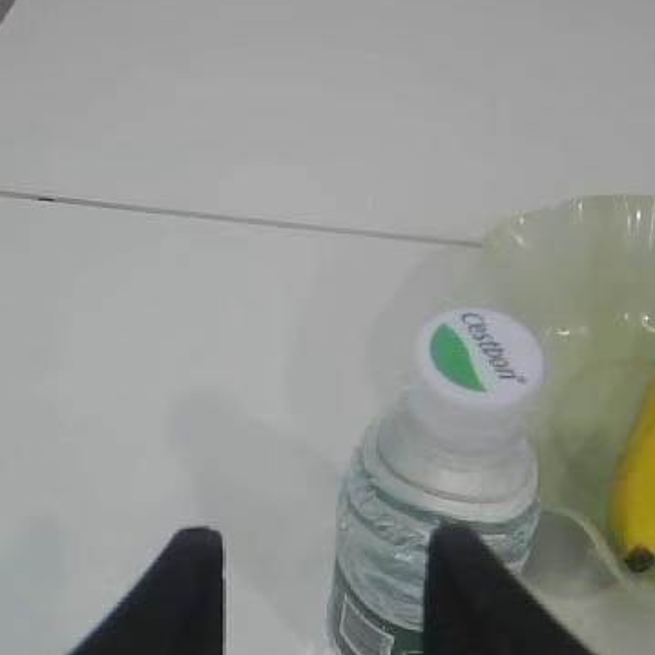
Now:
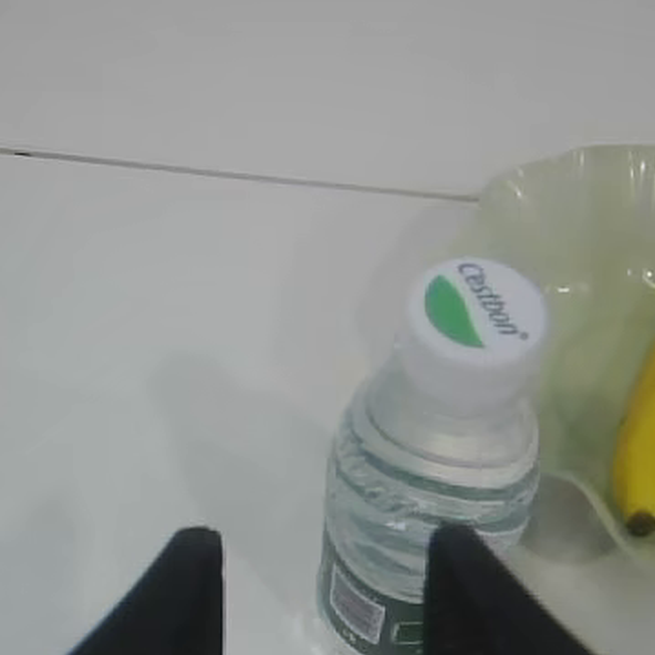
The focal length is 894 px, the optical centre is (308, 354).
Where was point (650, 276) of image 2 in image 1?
[647, 320]
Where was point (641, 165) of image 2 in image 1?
[637, 214]
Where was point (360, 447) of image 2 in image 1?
[370, 483]
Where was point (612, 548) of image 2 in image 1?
[611, 583]
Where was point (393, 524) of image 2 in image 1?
[401, 556]
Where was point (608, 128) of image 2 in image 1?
[606, 177]
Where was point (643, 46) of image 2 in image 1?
[640, 99]
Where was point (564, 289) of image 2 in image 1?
[565, 332]
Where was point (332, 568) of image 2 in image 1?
[343, 598]
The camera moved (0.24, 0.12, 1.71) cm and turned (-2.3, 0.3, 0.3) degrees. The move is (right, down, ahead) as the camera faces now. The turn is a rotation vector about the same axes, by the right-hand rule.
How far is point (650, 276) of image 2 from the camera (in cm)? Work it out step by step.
In image 1: (647, 320)
Lens distortion: small
Without the rotation = (647, 320) rotated by (2.3, -0.3, -0.3) degrees = (642, 282)
Shift in x = 642 − 650 = -8 px, too small to triangulate
Depth by eye ≈ 43.5 cm
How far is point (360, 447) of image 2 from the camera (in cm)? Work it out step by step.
In image 1: (370, 483)
Lens distortion: small
Without the rotation = (370, 483) rotated by (2.3, -0.3, -0.3) degrees = (366, 446)
Shift in x = 366 − 360 = 6 px, too small to triangulate
Depth by eye ≈ 24.0 cm
